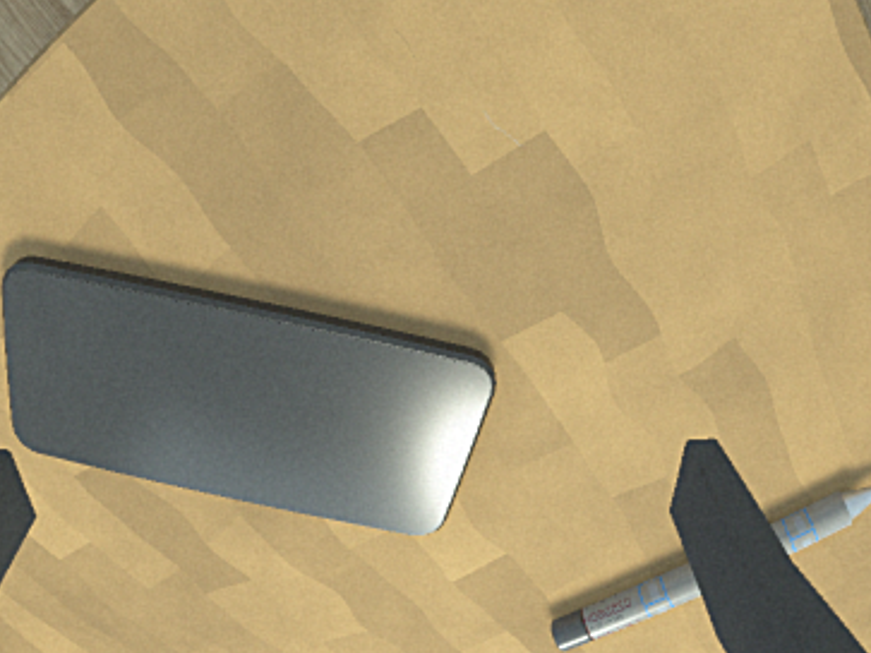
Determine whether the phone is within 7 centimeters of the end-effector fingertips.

nope

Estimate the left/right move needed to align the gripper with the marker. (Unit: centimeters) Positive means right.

11.8

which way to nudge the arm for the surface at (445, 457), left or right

right

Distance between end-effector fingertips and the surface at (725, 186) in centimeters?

15.2

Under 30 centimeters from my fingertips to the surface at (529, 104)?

yep

